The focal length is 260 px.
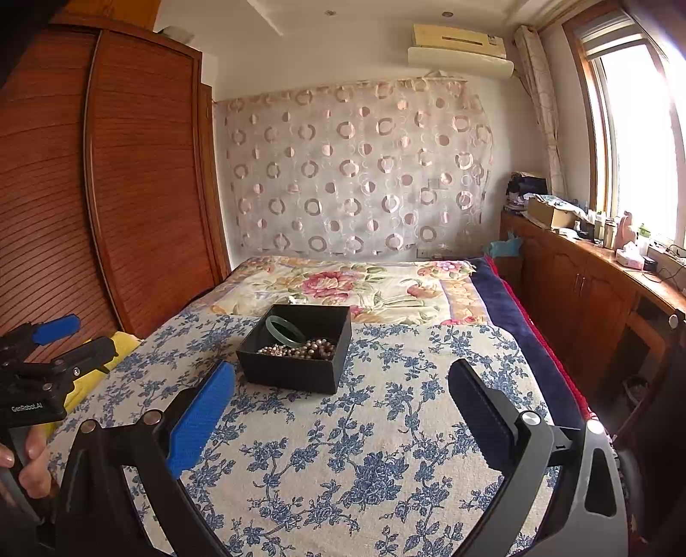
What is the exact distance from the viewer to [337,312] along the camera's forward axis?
15.54 inches

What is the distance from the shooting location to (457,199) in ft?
6.239

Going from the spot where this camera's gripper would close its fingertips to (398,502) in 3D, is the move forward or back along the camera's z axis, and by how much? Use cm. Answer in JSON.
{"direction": "forward", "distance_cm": 4.6}

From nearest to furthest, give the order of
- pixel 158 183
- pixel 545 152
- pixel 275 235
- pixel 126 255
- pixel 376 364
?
pixel 376 364 < pixel 126 255 < pixel 158 183 < pixel 545 152 < pixel 275 235

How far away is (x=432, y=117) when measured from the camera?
166.5cm

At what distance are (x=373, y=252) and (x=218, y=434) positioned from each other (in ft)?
6.793

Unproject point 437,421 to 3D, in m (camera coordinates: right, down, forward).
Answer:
(0.108, 0.149, 0.255)

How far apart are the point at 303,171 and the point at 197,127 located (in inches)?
41.24

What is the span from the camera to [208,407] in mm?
81

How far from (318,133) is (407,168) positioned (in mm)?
767

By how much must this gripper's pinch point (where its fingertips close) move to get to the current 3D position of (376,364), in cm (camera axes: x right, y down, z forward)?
(4.7, 6.9, 22.7)

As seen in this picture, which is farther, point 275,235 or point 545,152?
point 275,235

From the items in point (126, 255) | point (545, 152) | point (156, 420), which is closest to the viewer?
point (156, 420)

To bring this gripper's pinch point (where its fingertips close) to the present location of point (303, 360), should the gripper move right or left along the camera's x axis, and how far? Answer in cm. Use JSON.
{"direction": "left", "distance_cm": 4.4}

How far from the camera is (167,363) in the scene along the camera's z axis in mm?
366

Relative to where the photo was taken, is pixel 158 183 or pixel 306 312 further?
pixel 158 183

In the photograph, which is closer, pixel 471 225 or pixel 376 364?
pixel 376 364

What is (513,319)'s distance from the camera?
0.872 m

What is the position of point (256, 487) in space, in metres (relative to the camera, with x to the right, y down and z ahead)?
(-0.083, 0.193, 0.193)

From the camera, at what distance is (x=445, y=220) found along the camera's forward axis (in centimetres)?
198.5

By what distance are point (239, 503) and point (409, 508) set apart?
15.7 cm

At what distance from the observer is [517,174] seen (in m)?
1.627

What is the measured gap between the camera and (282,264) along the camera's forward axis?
1.529m

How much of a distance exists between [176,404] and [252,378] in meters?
0.274

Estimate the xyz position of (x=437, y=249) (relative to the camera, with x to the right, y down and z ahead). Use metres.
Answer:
(0.796, -0.333, 2.094)

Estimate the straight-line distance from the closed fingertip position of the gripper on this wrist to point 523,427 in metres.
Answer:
0.090

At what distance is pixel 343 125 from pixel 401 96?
536 mm
